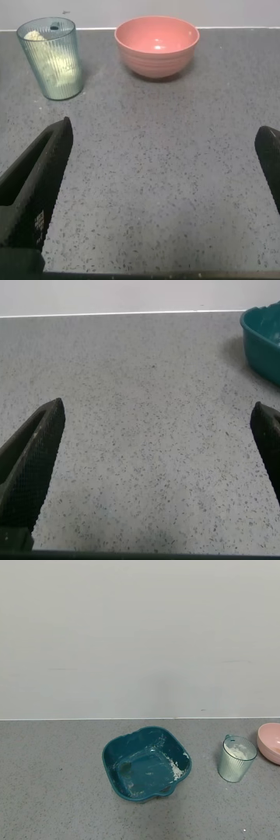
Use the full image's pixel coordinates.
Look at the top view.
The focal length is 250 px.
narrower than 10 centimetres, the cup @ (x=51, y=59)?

yes

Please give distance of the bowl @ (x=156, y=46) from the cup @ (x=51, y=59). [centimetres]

Somewhere around 22.5 centimetres.

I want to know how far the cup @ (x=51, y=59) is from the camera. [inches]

Close to 14.4 inches.

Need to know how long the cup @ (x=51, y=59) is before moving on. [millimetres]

It comes to about 135 millimetres.

